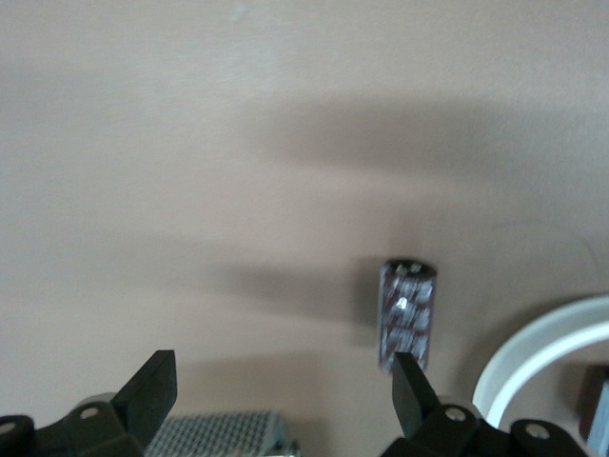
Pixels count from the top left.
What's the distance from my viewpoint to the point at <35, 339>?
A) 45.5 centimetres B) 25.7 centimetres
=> B
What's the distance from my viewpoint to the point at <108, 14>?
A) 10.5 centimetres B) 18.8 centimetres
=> B
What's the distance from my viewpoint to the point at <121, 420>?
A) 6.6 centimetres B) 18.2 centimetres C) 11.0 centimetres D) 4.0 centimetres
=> C
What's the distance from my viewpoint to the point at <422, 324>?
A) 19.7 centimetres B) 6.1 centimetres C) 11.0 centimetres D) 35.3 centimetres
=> A
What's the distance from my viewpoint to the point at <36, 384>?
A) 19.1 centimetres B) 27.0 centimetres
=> B
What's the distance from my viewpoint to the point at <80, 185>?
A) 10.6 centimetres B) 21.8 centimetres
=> B
